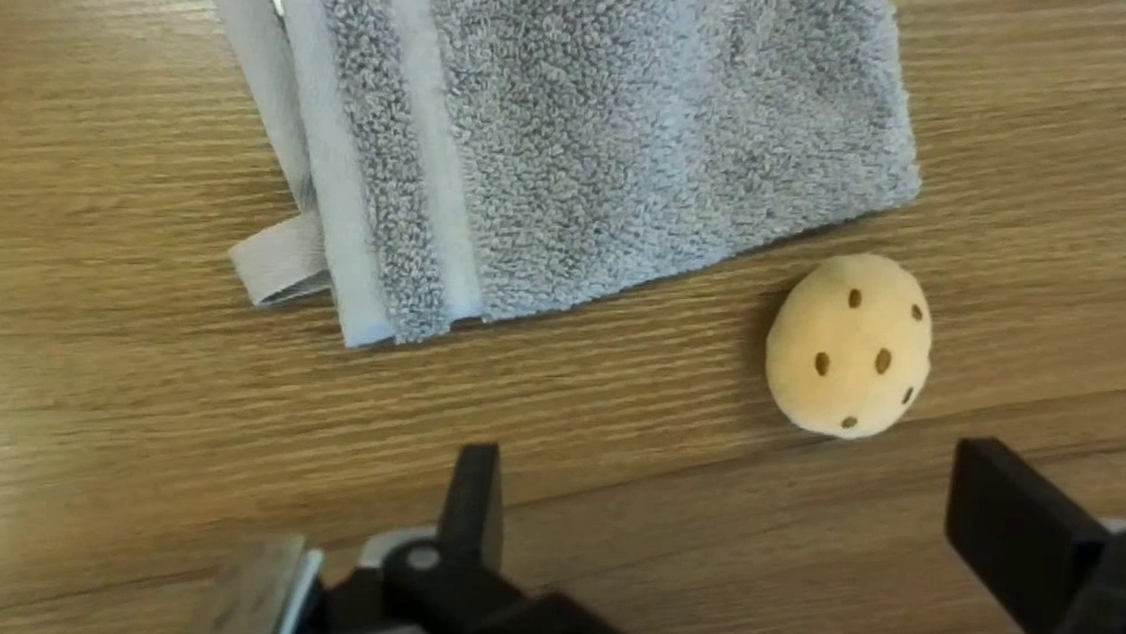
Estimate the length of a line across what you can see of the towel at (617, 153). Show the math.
Real span ≈ 17.1 cm
Edge pixels: (307, 159), (913, 148)
Span in pixels = √((913 - 307)² + (159 - 148)²) = 606 px
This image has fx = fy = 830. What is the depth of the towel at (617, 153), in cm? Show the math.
Distance from the camera = focal length · real span / span in pixels = 830 · 17.1 / 606 = 23.4 cm
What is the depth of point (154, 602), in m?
0.261
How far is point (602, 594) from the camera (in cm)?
27.9
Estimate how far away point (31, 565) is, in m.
0.254
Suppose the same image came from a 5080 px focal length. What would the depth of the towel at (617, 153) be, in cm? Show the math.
Distance from the camera = focal length · real span / span in pixels = 5080 · 17.1 / 606 = 143.3 cm
